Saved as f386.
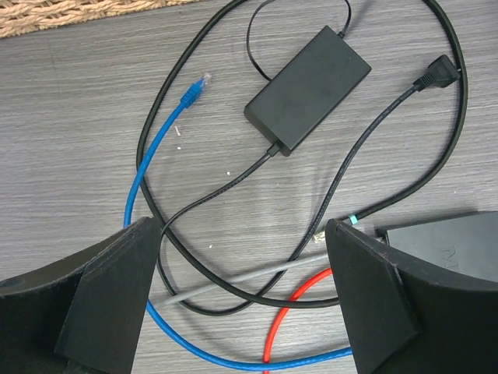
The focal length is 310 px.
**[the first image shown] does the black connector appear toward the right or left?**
Right.

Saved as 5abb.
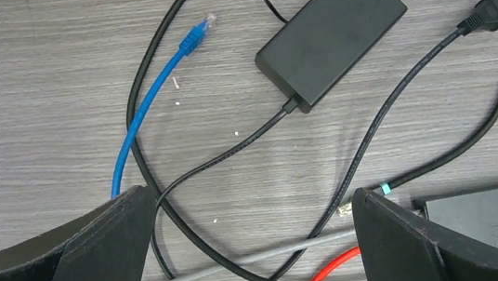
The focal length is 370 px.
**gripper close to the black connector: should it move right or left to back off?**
Left.

